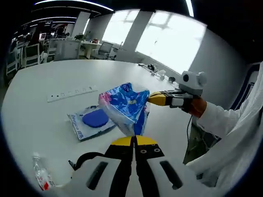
* **the spot at pixel (x=120, y=51) camera depth (cm):** 164
* **larger camera distance the spot at pixel (x=121, y=48) or the spot at pixel (x=165, y=59):** spot at pixel (x=121, y=48)
* **depth order the spot at pixel (x=138, y=37) vs the spot at pixel (x=175, y=119) - farther:** spot at pixel (x=138, y=37)
